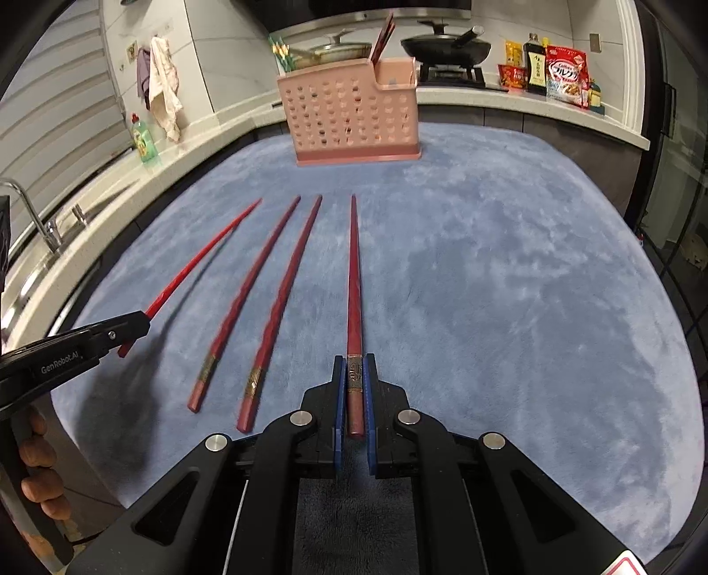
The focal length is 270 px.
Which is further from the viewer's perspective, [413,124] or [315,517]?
[413,124]

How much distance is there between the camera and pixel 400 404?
8.7 centimetres

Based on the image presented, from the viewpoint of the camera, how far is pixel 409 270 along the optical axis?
0.190 metres

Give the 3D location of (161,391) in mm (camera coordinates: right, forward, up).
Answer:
(-136, 148, -66)

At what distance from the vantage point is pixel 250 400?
135 mm

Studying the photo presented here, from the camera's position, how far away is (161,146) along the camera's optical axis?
0.744 m

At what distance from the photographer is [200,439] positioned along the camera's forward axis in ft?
0.409

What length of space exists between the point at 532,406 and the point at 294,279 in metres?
0.178

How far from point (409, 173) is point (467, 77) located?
0.789 meters

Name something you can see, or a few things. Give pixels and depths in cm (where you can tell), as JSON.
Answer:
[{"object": "green dish soap bottle", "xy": [144, 139]}, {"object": "lidded pan", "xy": [332, 51]}, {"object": "pink perforated utensil holder", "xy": [354, 115], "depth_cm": 29.9}, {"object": "black wok", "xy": [444, 46]}]

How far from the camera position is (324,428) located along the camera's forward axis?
0.075m

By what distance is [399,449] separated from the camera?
0.220ft

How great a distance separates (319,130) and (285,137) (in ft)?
0.878

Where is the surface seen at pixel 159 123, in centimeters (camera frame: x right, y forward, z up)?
(-70.0, 63.4, 61.9)

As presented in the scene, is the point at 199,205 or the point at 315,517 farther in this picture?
the point at 199,205

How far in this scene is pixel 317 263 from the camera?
20.9 cm

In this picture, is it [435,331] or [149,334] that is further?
[149,334]

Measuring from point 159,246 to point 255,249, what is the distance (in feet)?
0.573
